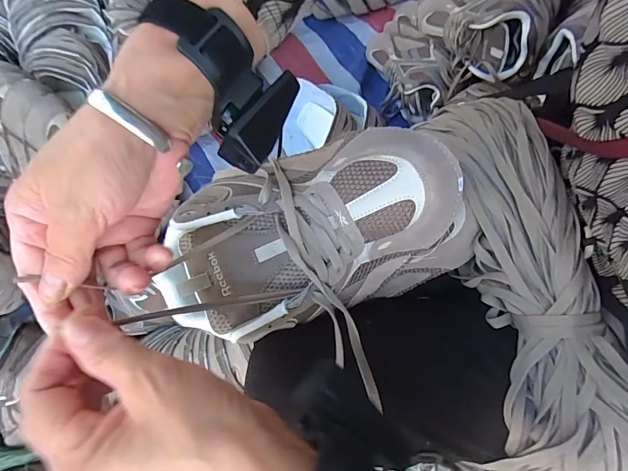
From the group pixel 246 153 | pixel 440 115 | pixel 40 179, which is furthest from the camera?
pixel 440 115

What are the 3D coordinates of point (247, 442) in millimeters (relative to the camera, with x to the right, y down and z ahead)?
(-29, 89, 166)

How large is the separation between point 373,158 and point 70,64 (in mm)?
769

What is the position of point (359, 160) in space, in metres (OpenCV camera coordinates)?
(0.034, -0.056, 0.291)

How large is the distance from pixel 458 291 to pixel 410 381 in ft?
0.29

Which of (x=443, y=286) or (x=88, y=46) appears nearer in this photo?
(x=443, y=286)

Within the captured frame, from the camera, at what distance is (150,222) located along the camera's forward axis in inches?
9.40

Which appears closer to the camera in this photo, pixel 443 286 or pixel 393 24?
pixel 443 286

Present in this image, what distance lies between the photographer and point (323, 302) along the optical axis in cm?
28.5

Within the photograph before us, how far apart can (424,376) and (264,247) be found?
0.16 metres

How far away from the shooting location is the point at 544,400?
0.27m

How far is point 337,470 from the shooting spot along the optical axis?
17.1cm

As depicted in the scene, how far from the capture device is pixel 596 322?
0.881 ft

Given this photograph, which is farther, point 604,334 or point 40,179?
point 604,334

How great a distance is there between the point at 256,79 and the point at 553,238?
0.23 metres

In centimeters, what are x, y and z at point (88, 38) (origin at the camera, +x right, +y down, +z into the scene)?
(-48.2, -42.1, 83.0)

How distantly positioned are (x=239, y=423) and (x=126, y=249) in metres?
0.13

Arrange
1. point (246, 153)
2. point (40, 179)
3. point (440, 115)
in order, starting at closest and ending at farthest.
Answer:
point (40, 179) → point (246, 153) → point (440, 115)

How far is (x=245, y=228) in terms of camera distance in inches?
11.37

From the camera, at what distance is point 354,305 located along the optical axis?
338mm

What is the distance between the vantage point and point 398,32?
0.82 metres

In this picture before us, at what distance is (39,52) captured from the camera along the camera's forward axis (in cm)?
76.2

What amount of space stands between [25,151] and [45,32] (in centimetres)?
30.5
